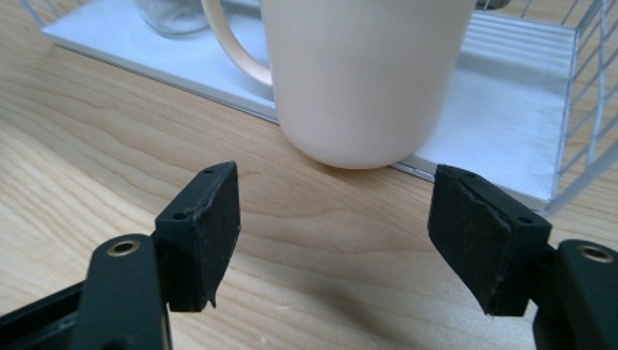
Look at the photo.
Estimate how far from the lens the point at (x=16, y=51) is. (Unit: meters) about 0.285 m
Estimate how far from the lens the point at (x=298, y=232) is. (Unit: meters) about 0.159 m
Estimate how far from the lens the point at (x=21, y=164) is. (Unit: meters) about 0.203 m
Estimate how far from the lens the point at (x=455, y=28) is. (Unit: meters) about 0.113 m
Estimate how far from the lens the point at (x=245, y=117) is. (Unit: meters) about 0.210 m
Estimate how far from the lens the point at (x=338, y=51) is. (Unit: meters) about 0.116 m
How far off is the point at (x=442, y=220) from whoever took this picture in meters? about 0.094 m
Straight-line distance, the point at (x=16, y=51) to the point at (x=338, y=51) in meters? about 0.329 m
